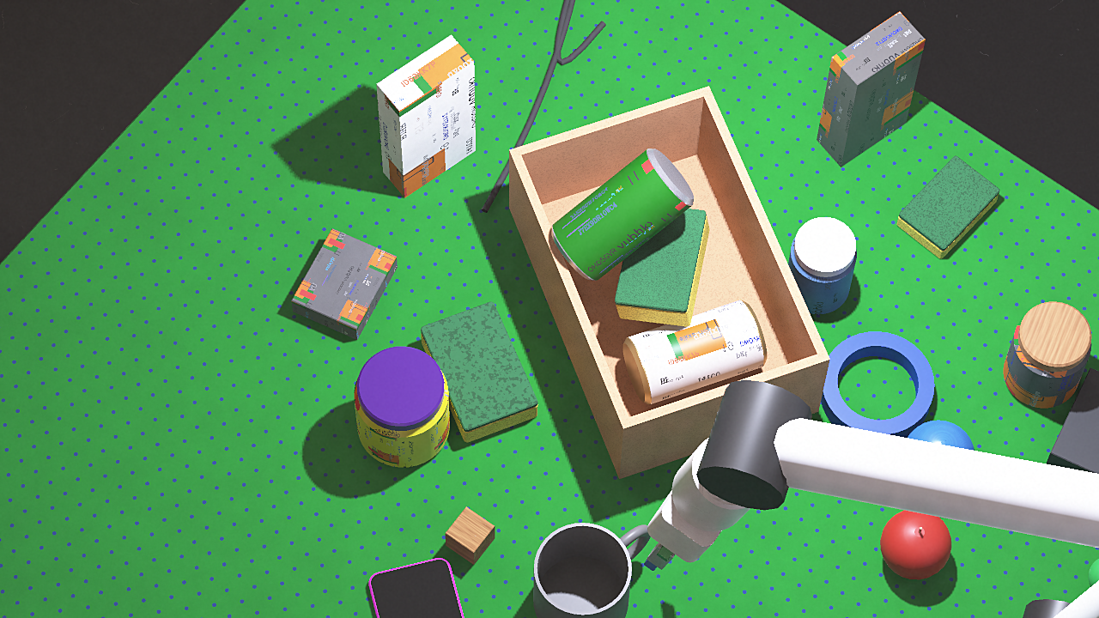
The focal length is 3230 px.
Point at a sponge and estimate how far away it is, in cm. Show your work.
Position in the image: (948, 207)
Edge pixels: (916, 240), (979, 174)
Size in pixels = √((979 - 916)² + (240 - 174)²) = 91 px
Physical size ≈ 9.2 cm
Depth = focal length × physical size / size in pixels = 3230 × 9.2 / 91 = 326.5 cm
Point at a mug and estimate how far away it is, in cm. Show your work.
Position in the image: (585, 572)
Edge pixels: (534, 570), (631, 570)
Size in pixels = 631 - 534 = 97 px
Physical size ≈ 8.9 cm
Depth = focal length × physical size / size in pixels = 3230 × 8.9 / 97 = 296.4 cm
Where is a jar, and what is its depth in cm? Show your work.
Position in the image: (402, 407)
Edge pixels: (395, 347), (409, 466)
Size in pixels = √((409 - 395)² + (466 - 347)²) = 120 px
Physical size ≈ 11.6 cm
Depth = focal length × physical size / size in pixels = 3230 × 11.6 / 120 = 312.2 cm
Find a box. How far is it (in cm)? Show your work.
Position in the image: (427, 116)
Edge pixels: (381, 146), (474, 84)
Size in pixels = √((474 - 381)² + (146 - 84)²) = 112 px
Physical size ≈ 11.0 cm
Depth = focal length × physical size / size in pixels = 3230 × 11.0 / 112 = 317.2 cm
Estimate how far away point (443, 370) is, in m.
3.00
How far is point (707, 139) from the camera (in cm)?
307.2
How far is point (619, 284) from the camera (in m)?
2.98
